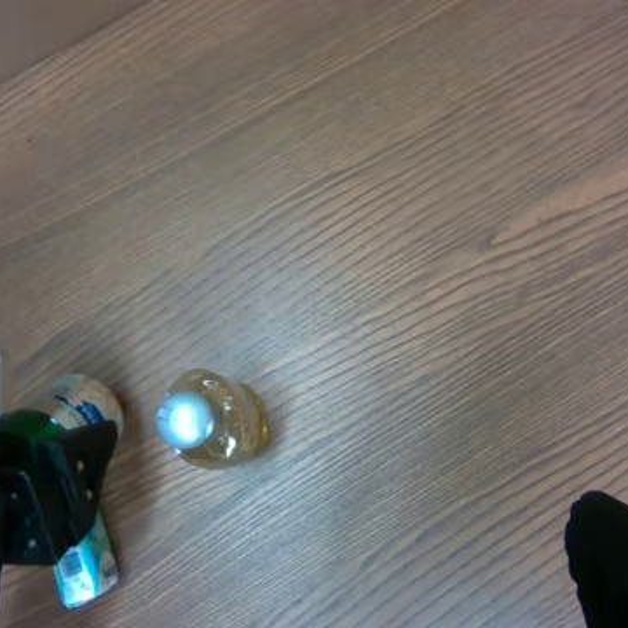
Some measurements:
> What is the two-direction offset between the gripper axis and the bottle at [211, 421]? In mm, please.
58 left / 149 down
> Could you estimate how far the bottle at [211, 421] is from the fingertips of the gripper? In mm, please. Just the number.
285
